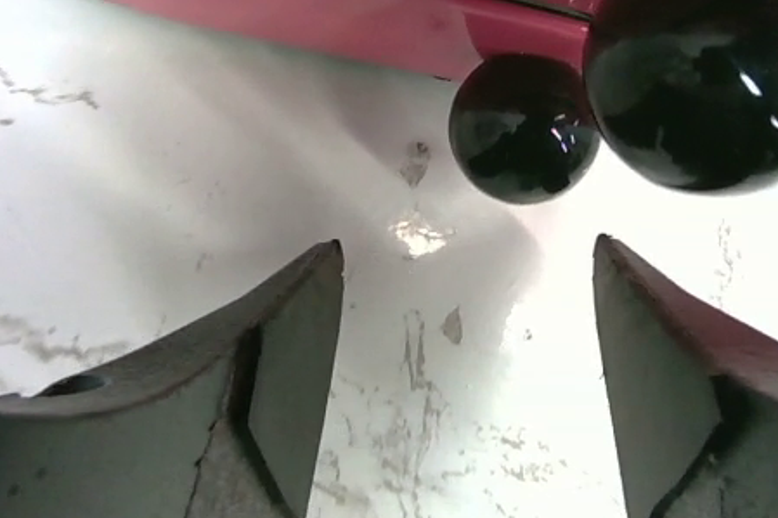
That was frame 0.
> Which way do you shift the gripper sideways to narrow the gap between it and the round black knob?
right
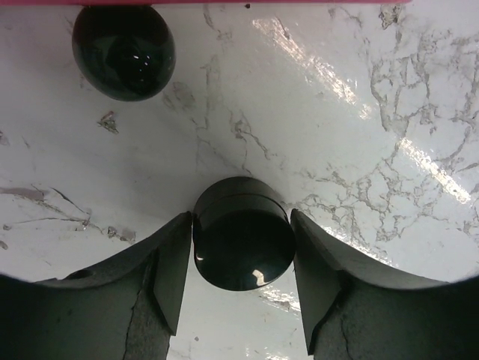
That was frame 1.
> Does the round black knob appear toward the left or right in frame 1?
left
